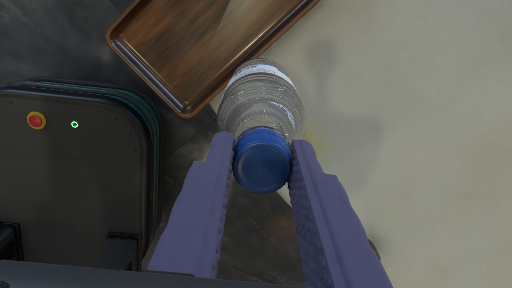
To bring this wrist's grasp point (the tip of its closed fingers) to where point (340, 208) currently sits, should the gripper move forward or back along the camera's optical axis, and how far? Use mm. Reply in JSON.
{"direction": "back", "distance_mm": 75}

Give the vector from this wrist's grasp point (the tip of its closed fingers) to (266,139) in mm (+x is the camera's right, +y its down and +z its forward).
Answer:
(2, -9, -26)

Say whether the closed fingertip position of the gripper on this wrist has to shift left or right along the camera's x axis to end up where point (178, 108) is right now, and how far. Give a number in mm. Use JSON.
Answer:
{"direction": "left", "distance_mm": 95}

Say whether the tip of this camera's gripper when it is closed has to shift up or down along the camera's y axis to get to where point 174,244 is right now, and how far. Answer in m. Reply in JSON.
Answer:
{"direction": "down", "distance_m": 0.021}

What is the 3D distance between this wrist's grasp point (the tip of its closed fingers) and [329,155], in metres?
0.28

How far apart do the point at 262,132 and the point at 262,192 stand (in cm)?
3.1

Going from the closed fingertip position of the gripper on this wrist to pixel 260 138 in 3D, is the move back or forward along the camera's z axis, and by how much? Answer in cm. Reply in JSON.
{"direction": "back", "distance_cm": 2.6}

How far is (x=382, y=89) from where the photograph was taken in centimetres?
44.6

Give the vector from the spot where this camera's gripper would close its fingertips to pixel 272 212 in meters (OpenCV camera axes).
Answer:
(0.058, 0.247, 1.159)

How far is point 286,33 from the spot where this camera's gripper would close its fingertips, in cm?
25.5

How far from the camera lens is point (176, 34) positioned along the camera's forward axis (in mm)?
417

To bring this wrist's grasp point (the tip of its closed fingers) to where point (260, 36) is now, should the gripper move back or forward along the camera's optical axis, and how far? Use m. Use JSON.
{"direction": "forward", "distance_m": 0.210}

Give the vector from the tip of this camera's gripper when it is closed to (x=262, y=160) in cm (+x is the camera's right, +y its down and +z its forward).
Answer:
(0.0, 0.2, -2.4)

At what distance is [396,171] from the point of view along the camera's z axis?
0.48m

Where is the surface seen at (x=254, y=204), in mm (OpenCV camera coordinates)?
(-5, 222, 1355)

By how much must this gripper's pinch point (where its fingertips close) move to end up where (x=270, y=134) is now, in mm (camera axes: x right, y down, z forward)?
(5, -12, -19)

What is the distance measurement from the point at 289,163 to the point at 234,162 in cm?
2.7

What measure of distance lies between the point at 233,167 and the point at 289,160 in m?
0.03

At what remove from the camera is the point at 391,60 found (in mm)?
434

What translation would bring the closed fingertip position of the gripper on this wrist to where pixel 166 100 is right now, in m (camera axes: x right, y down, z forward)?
(-0.107, -0.057, 0.222)
